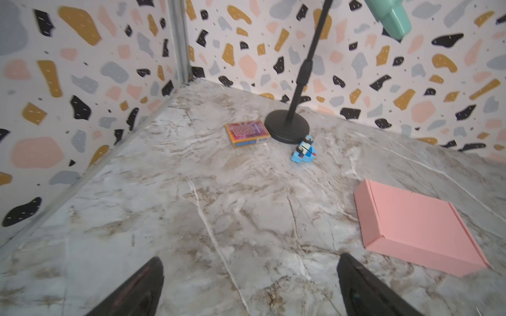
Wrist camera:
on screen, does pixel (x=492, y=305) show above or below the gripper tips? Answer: below
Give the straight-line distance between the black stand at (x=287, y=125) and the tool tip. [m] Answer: approx. 0.372 meters
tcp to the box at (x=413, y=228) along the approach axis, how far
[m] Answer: approx. 0.136 meters
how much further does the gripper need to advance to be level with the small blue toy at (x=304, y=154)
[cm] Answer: approx. 28.3 centimeters
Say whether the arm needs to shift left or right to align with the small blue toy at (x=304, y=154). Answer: right
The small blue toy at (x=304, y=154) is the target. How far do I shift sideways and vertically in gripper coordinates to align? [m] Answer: 0.120 meters to the right, then 0.060 meters down
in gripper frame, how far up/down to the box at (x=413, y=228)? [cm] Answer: 11.1 centimeters down
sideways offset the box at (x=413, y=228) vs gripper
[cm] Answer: 25.1 centimeters to the right
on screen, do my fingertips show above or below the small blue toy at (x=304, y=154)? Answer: below
